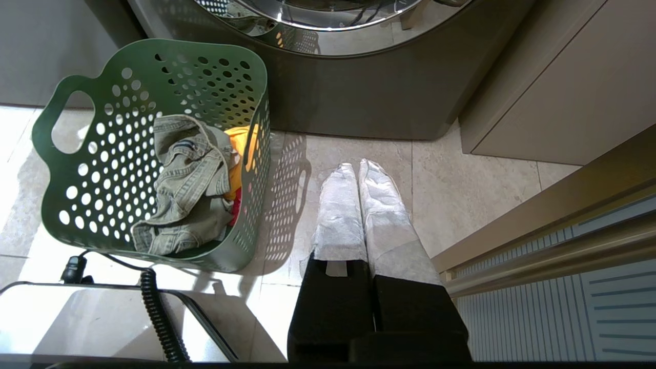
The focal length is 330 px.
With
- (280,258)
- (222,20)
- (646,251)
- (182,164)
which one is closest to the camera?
(646,251)

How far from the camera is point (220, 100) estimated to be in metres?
0.704

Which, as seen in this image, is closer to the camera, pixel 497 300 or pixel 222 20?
pixel 497 300

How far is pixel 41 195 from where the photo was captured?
773 millimetres

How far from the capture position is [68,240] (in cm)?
47.0

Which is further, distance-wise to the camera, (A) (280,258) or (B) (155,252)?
(A) (280,258)

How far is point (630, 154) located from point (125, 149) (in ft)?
2.354

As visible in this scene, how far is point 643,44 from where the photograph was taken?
0.498 meters

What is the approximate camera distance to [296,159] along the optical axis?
846 mm

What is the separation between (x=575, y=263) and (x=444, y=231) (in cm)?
48.4

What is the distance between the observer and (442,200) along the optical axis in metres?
0.818

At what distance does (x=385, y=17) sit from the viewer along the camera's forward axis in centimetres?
50.7

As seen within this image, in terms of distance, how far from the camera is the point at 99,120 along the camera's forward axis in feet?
1.791

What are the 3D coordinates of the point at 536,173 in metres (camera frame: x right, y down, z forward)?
(0.552, -0.029, 0.861)

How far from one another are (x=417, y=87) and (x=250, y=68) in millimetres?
333

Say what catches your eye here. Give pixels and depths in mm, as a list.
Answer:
- dark green laundry basket [103,169]: 557 mm

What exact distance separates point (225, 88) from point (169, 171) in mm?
200

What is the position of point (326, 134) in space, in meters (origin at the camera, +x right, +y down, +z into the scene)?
(-0.006, -0.133, 0.869)
